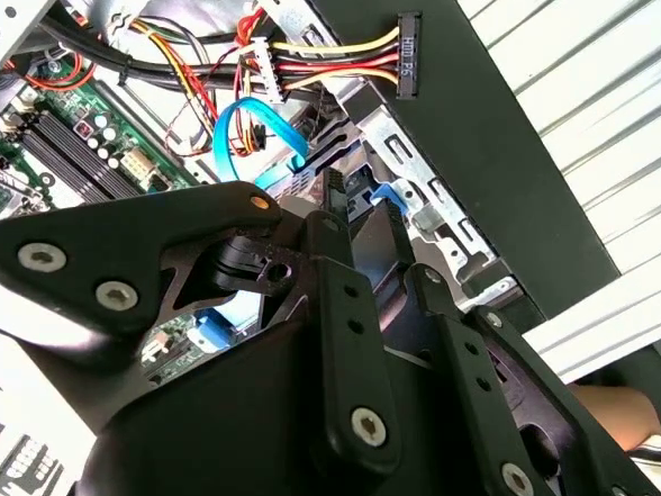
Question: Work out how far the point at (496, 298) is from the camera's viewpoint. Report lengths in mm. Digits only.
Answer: 200

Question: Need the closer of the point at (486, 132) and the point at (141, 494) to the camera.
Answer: point at (141, 494)

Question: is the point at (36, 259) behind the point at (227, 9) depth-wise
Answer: No

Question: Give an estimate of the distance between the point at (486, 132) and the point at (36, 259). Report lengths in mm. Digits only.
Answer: 143

